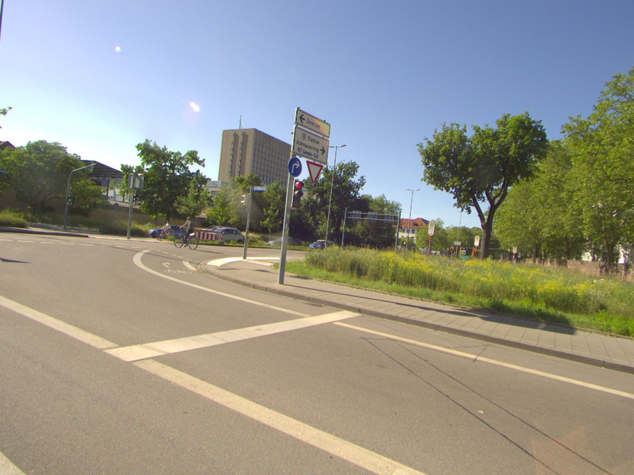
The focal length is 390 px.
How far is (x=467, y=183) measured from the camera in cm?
2480

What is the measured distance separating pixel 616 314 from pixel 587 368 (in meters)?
4.80

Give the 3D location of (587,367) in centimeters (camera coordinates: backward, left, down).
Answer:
(-684, -485, 224)

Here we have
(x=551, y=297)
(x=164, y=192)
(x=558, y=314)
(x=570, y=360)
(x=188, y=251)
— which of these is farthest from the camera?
(x=164, y=192)

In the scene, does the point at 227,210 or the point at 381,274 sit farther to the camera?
the point at 227,210

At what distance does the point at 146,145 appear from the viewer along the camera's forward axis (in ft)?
168

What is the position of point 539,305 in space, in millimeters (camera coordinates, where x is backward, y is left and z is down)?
(-11086, -6427, 1888)

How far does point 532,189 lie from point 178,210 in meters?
42.1

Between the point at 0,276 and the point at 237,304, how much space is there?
198 inches

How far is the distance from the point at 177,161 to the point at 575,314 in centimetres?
5403

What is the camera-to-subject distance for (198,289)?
33.8ft

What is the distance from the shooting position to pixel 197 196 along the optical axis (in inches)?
2174

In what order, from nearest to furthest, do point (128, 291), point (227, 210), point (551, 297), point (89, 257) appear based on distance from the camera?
point (128, 291), point (551, 297), point (89, 257), point (227, 210)

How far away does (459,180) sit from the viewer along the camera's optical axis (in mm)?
24633

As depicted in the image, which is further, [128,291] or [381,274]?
[381,274]

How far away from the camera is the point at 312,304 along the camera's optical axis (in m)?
10.1

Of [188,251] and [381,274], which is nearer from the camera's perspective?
[381,274]

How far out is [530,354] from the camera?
23.9 feet

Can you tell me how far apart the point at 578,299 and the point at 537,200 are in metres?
38.4

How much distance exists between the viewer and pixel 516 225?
50.2 meters

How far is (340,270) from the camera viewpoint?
1528 cm

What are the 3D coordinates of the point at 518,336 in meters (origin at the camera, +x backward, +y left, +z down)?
(-8.27, -4.34, 2.05)

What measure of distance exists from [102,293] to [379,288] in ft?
26.4
